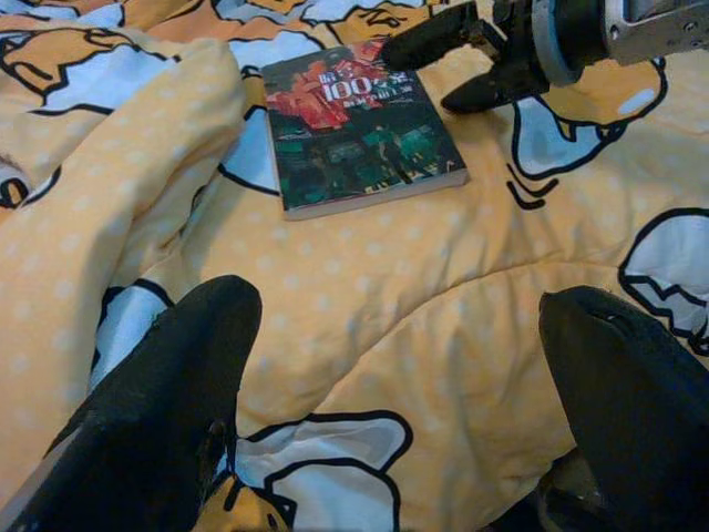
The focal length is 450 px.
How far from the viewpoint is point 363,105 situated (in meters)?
0.41

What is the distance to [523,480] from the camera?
0.40 metres

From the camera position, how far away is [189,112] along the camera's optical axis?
12.84 inches

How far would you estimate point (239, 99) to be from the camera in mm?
372

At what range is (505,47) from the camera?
299 millimetres

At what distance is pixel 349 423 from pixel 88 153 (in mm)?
253

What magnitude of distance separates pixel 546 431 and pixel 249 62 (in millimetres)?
444

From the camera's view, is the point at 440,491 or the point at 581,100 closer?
the point at 440,491

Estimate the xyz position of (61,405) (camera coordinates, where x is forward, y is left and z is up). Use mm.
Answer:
(241, 159, -73)

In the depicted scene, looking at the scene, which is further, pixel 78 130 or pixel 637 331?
pixel 78 130

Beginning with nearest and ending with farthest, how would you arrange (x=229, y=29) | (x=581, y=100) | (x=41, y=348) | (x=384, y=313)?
(x=41, y=348) → (x=384, y=313) → (x=581, y=100) → (x=229, y=29)

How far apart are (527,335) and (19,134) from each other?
395 millimetres

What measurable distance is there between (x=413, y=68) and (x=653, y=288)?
0.24 m

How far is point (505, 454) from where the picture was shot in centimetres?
35.4

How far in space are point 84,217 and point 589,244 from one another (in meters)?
0.34

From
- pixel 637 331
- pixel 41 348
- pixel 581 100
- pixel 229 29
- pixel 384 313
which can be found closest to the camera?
pixel 637 331

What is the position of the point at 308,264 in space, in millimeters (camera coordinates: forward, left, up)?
(315, 35, 2)

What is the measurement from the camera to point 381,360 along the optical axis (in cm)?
29.7

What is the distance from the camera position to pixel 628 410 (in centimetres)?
7.2

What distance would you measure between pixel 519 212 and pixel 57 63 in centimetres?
40.2

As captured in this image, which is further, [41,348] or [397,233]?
[397,233]

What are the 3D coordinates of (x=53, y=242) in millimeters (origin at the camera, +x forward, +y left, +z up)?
(262, 177, 15)

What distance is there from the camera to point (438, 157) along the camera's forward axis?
1.171 ft
